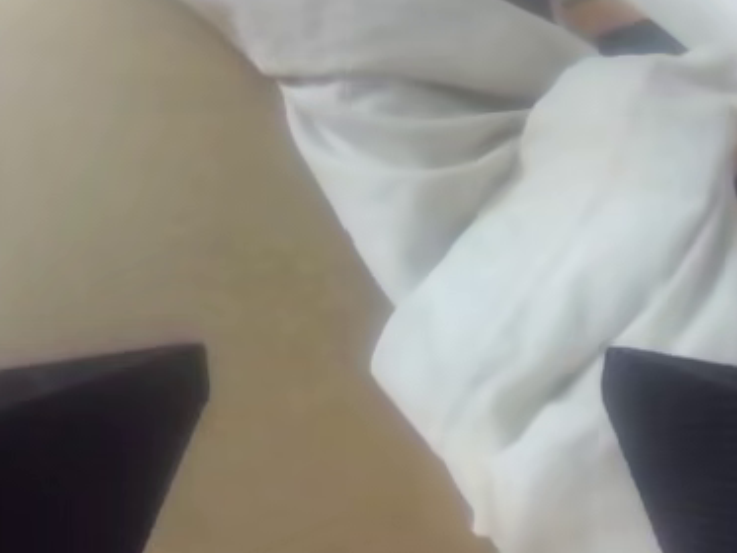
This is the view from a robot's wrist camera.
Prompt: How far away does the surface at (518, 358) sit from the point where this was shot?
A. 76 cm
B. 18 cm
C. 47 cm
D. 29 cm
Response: B

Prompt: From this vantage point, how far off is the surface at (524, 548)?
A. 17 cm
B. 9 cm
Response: A

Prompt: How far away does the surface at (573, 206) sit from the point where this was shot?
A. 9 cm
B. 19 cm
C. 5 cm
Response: B

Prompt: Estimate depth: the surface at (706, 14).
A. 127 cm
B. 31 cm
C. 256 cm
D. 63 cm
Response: B

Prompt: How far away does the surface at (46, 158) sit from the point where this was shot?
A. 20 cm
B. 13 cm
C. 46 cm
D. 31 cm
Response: A

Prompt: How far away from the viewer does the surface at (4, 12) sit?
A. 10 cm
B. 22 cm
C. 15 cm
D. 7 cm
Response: B

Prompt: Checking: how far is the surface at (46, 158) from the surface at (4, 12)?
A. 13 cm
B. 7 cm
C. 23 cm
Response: B

